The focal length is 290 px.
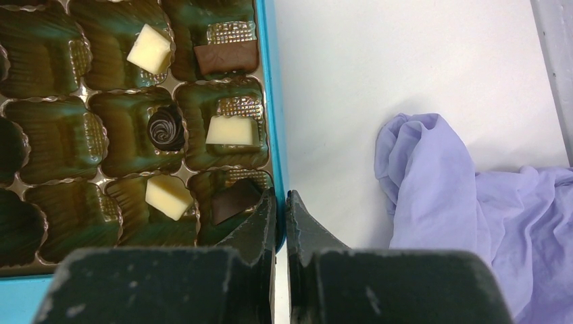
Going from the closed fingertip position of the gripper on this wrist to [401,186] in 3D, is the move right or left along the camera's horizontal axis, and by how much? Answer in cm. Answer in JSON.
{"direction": "right", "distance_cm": 8.6}

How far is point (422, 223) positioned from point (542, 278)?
0.543ft

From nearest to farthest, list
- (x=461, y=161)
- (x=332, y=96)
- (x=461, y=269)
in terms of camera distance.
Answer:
(x=461, y=269), (x=461, y=161), (x=332, y=96)

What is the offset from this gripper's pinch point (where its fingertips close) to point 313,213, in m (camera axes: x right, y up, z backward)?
(0.027, -0.029, -0.115)

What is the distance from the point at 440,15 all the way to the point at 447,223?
19.8 cm

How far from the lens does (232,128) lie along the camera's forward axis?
0.515 feet

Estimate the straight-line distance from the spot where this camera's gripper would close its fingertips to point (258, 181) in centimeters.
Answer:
2.2

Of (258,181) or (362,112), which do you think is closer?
(258,181)

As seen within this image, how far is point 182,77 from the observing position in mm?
152

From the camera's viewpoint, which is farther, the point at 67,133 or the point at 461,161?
the point at 461,161

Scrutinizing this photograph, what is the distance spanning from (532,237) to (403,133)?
0.554 feet

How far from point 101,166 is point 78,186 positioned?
0.059ft

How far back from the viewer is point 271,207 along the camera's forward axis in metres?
0.11

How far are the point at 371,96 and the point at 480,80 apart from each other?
129 millimetres

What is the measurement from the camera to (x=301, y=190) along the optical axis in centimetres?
25.8

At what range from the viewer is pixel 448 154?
220 millimetres

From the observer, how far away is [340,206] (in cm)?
27.1

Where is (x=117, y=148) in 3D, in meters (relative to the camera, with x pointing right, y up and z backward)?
(-0.094, 0.008, -0.163)

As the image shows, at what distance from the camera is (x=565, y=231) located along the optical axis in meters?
0.26

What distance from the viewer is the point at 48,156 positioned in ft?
0.51

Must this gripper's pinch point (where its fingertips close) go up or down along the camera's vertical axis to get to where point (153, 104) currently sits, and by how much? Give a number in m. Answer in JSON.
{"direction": "up", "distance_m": 0.051}

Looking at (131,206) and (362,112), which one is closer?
(131,206)

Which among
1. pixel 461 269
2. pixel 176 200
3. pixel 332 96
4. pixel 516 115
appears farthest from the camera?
pixel 516 115

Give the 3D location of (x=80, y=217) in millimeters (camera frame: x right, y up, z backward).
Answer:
(-115, -31, -164)

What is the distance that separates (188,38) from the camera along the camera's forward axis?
156mm

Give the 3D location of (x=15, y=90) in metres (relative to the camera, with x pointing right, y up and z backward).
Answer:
(-0.136, 0.037, -0.146)

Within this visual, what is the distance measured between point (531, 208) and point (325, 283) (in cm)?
33.5
